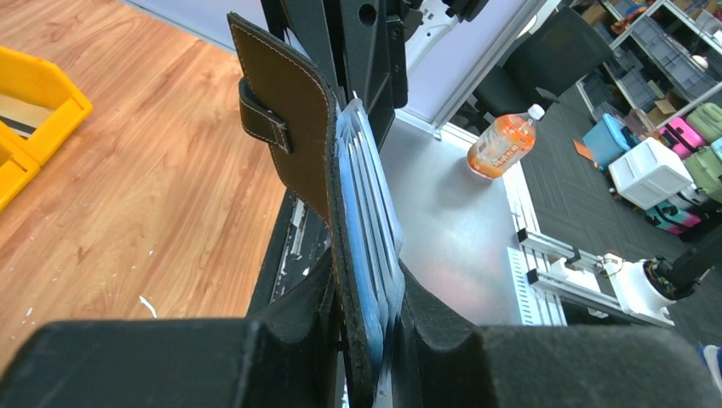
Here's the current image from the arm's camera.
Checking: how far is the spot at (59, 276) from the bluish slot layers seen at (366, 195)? It's about 467 mm.
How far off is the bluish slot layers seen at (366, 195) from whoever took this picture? 97 mm or so.
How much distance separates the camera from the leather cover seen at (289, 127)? Approximately 127 mm.
